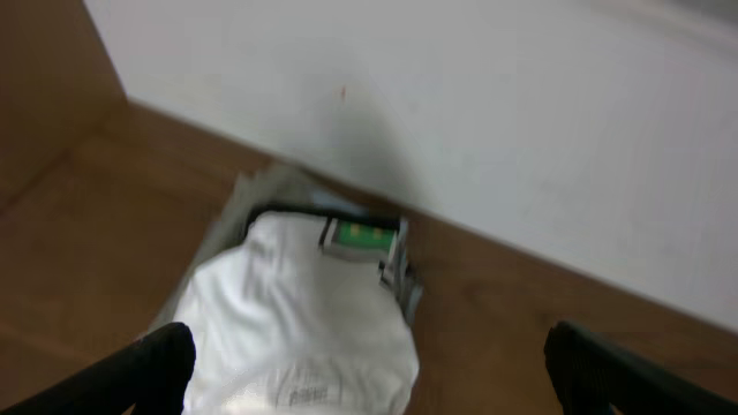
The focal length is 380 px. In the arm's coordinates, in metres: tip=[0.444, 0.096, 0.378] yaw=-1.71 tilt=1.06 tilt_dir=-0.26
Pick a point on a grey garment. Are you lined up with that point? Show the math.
Grey garment: at (280, 183)
Where the gripper would land if lowered vertically: below the picture
Gap right in the picture ≈ -0.055 m
Gap up in the picture ≈ 0.279 m
Picture right, in the arm's axes = (cos(yaw), sin(yaw)) = (cos(-1.71), sin(-1.71)) = (-0.139, -0.990)
Picture up, in the arm's axes = (-sin(yaw), cos(yaw)) = (0.990, -0.139)
Move = gap right · picture right + gap up · picture up = -0.055 · (-0.139, -0.990) + 0.279 · (0.990, -0.139) = (0.284, 0.016) m
Target = tip + move = (0.444, 0.096) + (0.284, 0.016) = (0.728, 0.112) m
Length of the move = √(0.284² + 0.016²) = 0.284 m
Lined up (within 0.02 m)? 0.284 ≥ 0.02, so no
